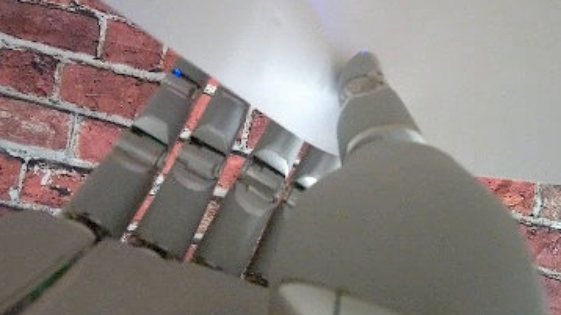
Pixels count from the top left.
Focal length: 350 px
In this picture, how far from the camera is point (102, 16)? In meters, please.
Around 0.51 m.
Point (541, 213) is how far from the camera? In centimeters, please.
Around 58 cm.
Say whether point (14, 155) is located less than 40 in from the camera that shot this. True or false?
True.
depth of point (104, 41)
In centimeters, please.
Around 51 cm.
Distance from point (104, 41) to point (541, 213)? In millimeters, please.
Around 710 mm.
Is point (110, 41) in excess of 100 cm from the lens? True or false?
False.
